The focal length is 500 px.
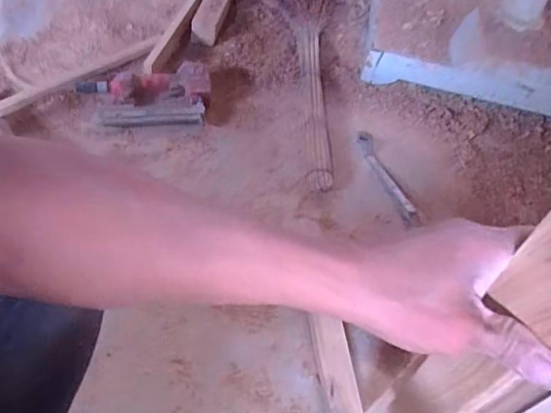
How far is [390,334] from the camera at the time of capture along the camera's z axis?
306mm

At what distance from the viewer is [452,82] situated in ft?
3.816

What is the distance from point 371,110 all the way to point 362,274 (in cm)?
88.7

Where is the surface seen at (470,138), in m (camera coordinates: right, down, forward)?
(0.411, -0.149, 1.132)

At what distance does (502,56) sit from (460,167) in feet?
0.814

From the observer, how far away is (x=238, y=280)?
0.295 metres

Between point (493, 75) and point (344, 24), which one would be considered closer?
point (493, 75)

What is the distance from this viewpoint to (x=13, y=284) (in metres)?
0.263

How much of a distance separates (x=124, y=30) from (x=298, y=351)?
94.9 cm

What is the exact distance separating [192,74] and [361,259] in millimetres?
832

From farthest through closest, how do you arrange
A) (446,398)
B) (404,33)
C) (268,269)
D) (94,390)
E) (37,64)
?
(404,33) → (37,64) → (94,390) → (446,398) → (268,269)

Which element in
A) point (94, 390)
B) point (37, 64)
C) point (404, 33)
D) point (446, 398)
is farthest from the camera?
point (404, 33)

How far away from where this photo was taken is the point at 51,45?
112.8 cm

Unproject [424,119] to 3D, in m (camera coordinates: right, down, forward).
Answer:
(0.321, -0.193, 1.136)

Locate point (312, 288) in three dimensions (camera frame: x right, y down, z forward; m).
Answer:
(0.020, 0.047, 0.301)

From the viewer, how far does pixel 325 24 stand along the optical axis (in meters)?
1.277

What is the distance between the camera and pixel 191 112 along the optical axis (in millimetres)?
1000

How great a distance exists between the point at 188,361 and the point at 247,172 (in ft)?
1.334

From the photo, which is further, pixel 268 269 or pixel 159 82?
pixel 159 82

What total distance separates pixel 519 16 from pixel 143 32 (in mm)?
876

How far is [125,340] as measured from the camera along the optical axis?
69.1cm

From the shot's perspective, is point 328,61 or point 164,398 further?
point 328,61

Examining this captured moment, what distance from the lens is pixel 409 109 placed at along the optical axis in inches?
45.07
